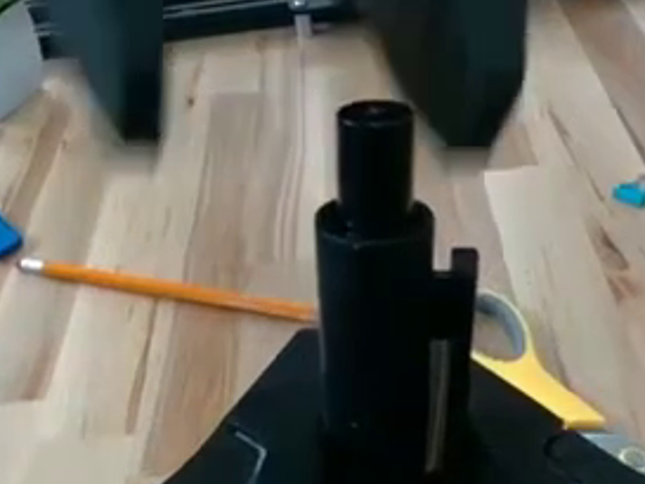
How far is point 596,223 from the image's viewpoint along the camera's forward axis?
0.39 meters

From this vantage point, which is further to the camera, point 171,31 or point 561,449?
point 171,31

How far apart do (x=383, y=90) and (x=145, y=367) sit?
0.24 m

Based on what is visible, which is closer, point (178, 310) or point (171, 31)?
point (178, 310)

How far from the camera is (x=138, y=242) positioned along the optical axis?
424 mm

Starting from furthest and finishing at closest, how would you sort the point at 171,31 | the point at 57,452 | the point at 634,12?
the point at 171,31
the point at 634,12
the point at 57,452

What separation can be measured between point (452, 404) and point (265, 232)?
34.0cm

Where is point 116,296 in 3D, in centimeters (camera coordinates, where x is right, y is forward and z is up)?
(-10.6, 39.5, -2.8)

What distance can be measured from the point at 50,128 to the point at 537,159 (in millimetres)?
321

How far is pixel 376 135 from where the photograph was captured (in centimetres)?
6.8

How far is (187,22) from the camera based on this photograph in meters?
0.58

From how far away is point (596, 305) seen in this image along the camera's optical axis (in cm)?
34.9

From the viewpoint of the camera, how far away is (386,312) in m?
0.07

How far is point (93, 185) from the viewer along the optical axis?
1.539 ft

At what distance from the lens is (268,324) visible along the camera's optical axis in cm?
36.7

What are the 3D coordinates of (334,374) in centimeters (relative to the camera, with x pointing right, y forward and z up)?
(0.1, 7.4, -1.3)

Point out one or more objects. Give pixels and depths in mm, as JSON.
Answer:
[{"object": "black pen", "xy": [372, 256], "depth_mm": 69}, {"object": "thin orange pencil", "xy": [168, 289], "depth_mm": 386}]

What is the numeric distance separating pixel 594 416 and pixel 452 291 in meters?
0.25
